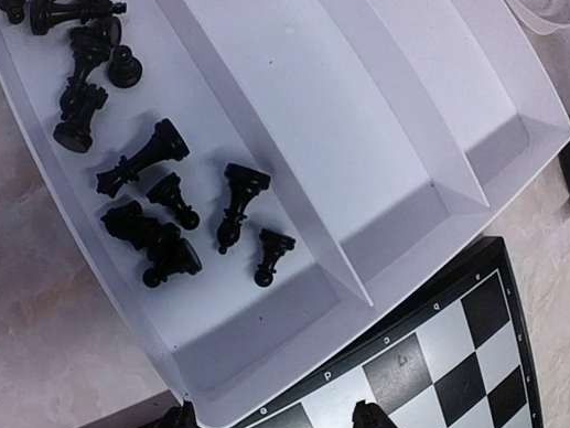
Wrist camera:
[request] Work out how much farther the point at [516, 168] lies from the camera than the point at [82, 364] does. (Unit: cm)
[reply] Looks like 6 centimetres.
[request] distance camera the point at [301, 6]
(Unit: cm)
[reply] Roughly 19 centimetres.
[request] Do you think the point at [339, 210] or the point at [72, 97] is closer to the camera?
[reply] The point at [72, 97] sits closer.
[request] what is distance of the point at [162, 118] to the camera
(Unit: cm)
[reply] 16 centimetres from the camera.
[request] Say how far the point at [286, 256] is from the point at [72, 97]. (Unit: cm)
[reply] Roughly 12 centimetres.
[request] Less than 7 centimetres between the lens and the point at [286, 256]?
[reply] no
